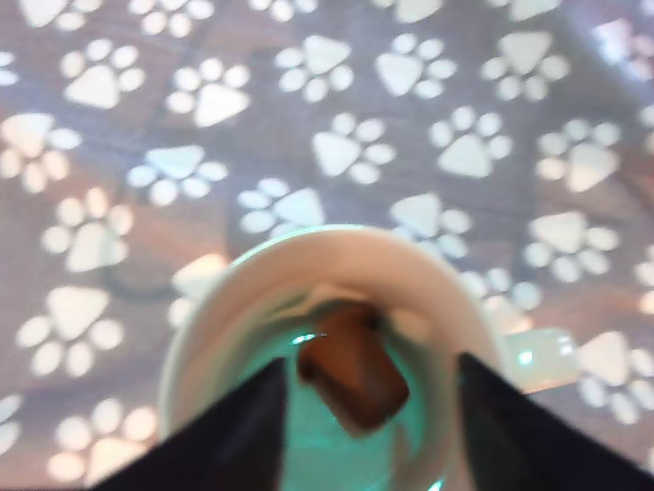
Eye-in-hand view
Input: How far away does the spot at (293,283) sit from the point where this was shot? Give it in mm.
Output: The depth is 174 mm.
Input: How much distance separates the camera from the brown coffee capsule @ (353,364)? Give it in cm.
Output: Looks like 19.6 cm.
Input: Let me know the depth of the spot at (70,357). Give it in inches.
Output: About 8.5 in.
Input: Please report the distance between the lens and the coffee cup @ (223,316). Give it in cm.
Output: About 16.0 cm from the camera.
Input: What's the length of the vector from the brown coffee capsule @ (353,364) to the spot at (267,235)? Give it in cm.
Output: ~6.4 cm
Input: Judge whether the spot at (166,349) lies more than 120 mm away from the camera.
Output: yes
